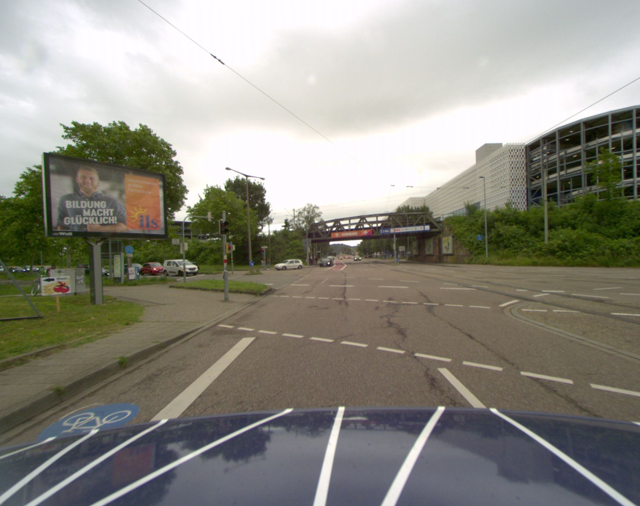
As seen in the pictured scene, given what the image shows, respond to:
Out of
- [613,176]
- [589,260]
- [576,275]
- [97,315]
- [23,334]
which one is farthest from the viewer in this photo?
[613,176]

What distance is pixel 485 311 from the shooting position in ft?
26.1

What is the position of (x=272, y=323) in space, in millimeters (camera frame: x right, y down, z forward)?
(-1229, 1882, 7919)

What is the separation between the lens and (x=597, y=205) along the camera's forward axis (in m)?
29.9

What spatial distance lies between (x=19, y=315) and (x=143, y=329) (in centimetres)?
476

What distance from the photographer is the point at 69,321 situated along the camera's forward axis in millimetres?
8729

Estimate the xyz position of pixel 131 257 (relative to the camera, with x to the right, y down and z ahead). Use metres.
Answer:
(-13.89, 0.34, 23.17)

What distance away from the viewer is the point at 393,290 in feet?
42.6

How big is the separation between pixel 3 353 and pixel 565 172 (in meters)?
98.7

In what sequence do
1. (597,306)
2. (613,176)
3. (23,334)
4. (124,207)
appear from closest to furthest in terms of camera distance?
(23,334) < (597,306) < (124,207) < (613,176)

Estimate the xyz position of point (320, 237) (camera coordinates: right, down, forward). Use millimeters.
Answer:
(453, -3077, 60847)

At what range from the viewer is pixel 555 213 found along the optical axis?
3356 cm

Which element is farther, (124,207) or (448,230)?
(448,230)

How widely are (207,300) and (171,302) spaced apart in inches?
52.9

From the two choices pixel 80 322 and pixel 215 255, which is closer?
pixel 80 322

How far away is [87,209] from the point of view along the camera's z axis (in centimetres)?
1145

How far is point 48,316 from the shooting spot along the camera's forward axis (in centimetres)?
919

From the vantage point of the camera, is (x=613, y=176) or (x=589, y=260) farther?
(x=613, y=176)

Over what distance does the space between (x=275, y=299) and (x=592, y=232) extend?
31.2 m

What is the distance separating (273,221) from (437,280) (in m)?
44.9

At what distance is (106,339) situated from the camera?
651cm

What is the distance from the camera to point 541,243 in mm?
29658

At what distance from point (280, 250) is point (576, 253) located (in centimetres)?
4497
